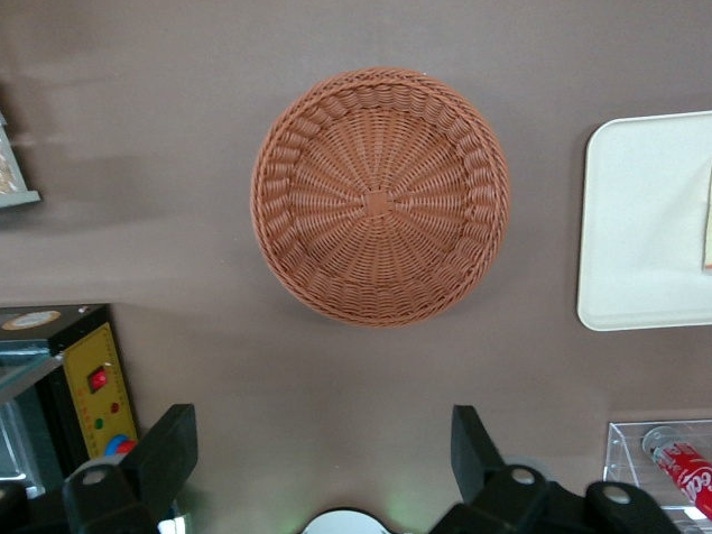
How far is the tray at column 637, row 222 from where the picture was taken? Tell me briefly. Close to 21.0 in.
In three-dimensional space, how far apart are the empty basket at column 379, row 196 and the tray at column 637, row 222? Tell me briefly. Straight line: 12.7 in.
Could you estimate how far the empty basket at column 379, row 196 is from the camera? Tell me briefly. Depth: 21.0 in.
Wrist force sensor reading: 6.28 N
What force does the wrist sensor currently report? The wrist sensor reports a force of 6.28 N.
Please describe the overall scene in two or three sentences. A round, brown woven basket rests on a plain grey surface, with a white tray with rounded corners partly visible to its right. A black device with a yellow panel stands at the lower left, and a red-labelled bottle lies in a clear container at the lower right. Black gripper parts extend into the view from the bottom edge.
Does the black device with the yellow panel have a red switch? Yes, there is a red switch on its yellow panel.
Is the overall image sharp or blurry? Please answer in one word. Sharp
